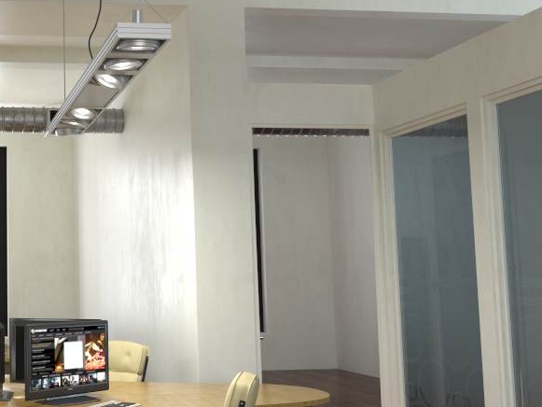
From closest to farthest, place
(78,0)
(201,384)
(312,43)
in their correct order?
(201,384) < (78,0) < (312,43)

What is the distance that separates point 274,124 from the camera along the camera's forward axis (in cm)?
804

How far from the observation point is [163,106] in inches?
339

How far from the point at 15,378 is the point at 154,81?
3.92 m

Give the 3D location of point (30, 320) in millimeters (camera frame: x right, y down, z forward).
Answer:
(-1834, 925, 6266)

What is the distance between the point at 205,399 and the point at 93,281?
673 cm

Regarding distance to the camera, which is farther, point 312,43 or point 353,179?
point 353,179

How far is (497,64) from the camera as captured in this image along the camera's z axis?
678cm

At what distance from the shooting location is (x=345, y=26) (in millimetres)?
10018

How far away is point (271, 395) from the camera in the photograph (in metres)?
6.28

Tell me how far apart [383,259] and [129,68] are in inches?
154

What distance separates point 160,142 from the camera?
872 centimetres

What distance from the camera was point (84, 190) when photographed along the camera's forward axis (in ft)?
43.0

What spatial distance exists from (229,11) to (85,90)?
2.75 metres

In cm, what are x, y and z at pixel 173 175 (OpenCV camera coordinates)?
(-93, -27, 825)

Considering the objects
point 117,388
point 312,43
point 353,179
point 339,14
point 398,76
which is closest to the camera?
point 117,388

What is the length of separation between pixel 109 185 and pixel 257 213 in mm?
4739

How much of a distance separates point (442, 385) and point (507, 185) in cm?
182

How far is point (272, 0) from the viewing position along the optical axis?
26.7ft

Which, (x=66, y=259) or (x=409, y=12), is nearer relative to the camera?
(x=409, y=12)

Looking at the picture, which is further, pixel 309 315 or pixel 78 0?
pixel 309 315

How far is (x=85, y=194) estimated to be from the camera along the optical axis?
13011 millimetres

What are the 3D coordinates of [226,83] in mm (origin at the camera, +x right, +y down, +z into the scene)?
(-411, -1116, 7891)
